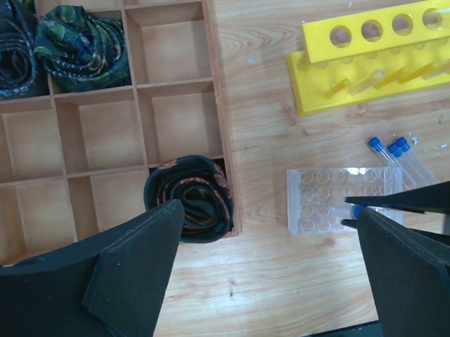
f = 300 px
Q: Please indicate whether the robot's gripper is to the left or right of the wooden tray located at column 67, row 149 in the image.
A: right
Q: In the photo, do the fingertips sit to the right or to the left of the dark patterned cloth located at column 189, row 180?
A: right
